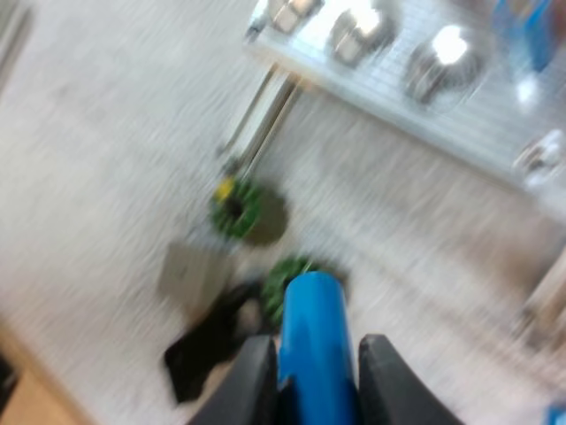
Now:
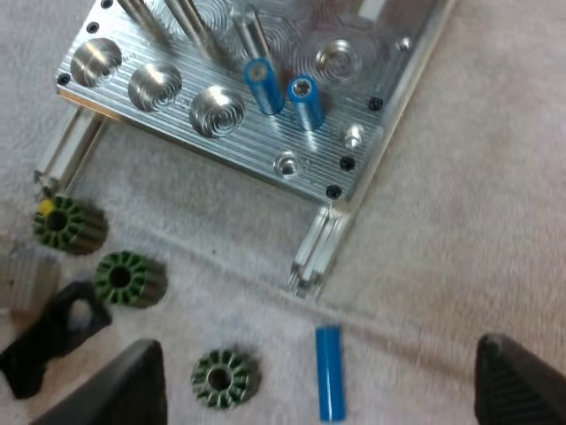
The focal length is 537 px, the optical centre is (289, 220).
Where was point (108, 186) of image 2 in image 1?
[294, 166]
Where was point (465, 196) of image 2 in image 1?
out of view
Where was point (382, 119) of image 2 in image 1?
out of view
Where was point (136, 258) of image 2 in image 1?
[315, 264]
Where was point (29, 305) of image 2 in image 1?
[199, 298]
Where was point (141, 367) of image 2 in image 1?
on the gripper
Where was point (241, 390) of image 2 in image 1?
out of view
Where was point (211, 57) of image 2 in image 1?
out of view
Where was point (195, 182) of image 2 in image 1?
[397, 169]
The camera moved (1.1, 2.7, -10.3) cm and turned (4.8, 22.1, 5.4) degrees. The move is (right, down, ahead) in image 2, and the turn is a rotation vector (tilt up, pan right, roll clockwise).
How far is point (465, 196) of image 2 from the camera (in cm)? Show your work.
In image 1: out of view, so can't triangulate
Depth ≈ 40.4 cm
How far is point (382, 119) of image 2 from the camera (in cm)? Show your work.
In image 1: out of view, so can't triangulate
Depth ≈ 36.5 cm
